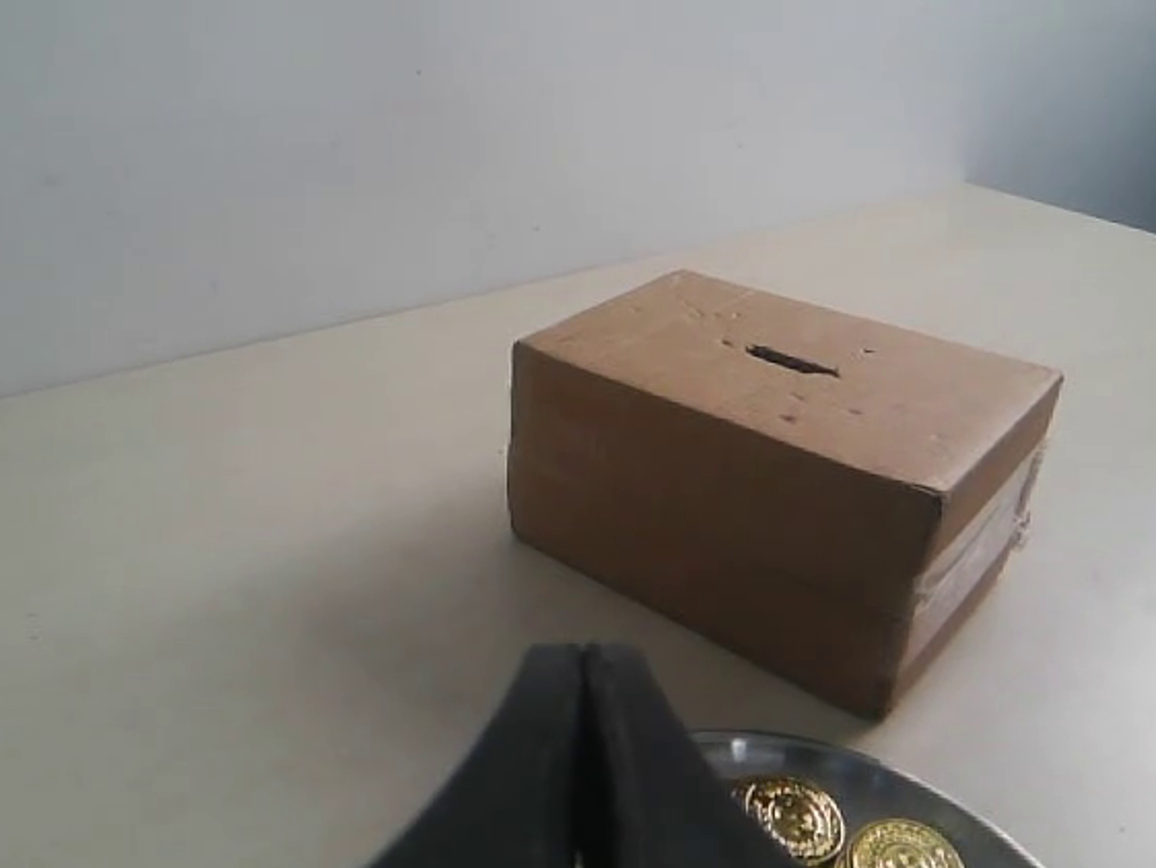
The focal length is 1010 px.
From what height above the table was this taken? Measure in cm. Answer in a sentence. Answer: It's 28.6 cm up.
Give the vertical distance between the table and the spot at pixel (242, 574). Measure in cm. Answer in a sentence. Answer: It's 0.0 cm up.
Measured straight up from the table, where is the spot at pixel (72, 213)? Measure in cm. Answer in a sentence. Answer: It's 10.5 cm up.
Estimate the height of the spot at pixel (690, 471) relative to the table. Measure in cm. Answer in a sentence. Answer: Its height is 7.7 cm.
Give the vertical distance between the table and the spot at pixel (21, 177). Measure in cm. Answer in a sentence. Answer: Its height is 12.9 cm.
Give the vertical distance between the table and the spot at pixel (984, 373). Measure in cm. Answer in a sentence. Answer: It's 10.5 cm up.
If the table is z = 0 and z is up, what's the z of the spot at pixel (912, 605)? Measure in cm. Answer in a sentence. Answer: It's 5.8 cm up.
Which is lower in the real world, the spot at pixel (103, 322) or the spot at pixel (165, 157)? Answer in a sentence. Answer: It's the spot at pixel (103, 322).
